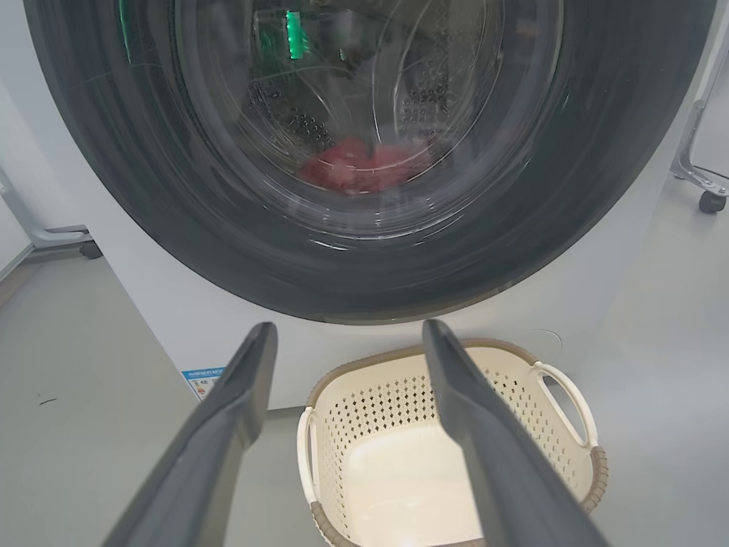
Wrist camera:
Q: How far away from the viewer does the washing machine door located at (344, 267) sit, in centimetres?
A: around 36.8 centimetres
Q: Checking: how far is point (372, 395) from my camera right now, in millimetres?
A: around 482 millimetres
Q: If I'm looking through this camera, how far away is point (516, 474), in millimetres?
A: around 64 millimetres
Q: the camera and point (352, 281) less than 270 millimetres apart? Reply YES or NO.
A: NO
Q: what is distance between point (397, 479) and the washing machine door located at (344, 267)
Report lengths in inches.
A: around 11.4 inches
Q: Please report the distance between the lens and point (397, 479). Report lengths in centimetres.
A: around 47.4 centimetres
